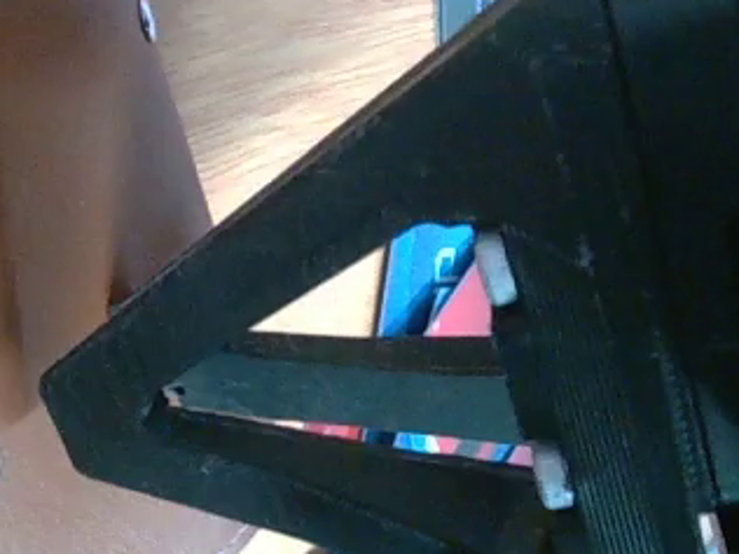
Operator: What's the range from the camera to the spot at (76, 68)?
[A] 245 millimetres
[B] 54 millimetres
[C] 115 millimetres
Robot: C
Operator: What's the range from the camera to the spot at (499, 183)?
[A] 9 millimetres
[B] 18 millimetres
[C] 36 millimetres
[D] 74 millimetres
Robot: D
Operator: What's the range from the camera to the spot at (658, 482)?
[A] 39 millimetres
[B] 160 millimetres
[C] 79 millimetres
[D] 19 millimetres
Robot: C
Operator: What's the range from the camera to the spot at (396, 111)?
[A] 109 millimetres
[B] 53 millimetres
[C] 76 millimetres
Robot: C
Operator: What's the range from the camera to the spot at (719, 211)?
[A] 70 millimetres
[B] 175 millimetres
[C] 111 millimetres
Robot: A
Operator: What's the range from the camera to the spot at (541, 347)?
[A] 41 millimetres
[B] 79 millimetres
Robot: B
